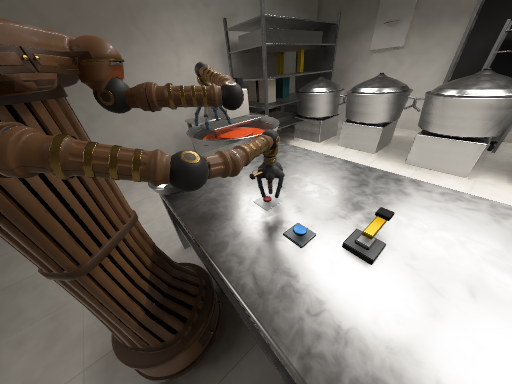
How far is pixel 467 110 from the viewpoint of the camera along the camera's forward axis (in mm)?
2147

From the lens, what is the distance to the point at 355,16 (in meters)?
4.193

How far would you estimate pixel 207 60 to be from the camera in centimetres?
353.5

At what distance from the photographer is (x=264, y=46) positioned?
2772 mm

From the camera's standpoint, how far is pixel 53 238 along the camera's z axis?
61.6cm

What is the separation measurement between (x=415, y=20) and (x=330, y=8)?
1.991 meters

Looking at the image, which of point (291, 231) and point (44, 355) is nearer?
point (291, 231)

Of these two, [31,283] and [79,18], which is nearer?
[31,283]

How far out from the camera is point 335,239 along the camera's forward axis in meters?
0.723

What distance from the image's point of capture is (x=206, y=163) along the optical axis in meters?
0.483

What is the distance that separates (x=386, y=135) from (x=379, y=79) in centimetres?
95.4

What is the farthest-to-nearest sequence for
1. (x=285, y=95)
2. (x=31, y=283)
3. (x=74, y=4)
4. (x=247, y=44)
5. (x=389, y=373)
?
1. (x=285, y=95)
2. (x=247, y=44)
3. (x=74, y=4)
4. (x=31, y=283)
5. (x=389, y=373)

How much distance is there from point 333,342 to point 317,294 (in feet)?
0.388

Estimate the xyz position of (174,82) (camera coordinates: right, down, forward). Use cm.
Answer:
(-149.6, -201.0, 332.8)

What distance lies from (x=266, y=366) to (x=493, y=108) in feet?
11.154

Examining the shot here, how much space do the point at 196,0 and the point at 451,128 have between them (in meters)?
4.340

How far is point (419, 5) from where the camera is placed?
11.232 ft

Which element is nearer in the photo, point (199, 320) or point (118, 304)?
point (118, 304)

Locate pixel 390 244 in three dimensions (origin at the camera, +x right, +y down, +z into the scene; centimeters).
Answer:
(50.7, 19.8, 68.3)

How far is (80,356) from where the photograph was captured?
3.849 ft

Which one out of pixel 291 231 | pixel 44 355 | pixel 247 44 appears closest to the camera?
pixel 291 231

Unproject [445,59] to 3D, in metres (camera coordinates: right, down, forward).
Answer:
(3.602, -2.519, 3.448)

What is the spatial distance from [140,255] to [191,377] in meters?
0.788
